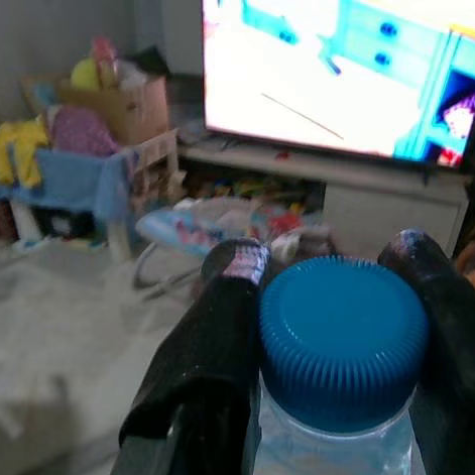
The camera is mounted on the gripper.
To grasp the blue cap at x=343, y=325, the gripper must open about 2.6 cm.
